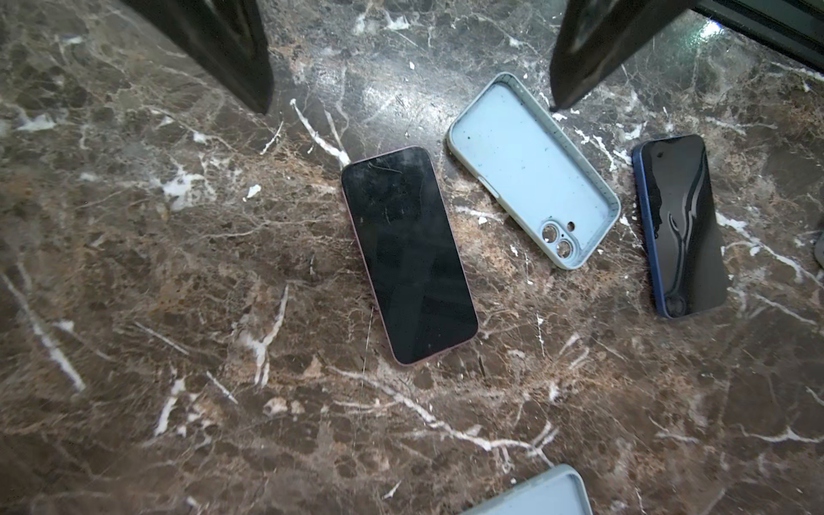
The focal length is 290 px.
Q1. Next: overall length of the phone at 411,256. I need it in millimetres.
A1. About 146 mm

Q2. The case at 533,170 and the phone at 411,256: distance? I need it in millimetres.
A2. About 122 mm

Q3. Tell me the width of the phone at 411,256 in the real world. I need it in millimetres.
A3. About 70 mm

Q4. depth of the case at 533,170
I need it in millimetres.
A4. About 237 mm

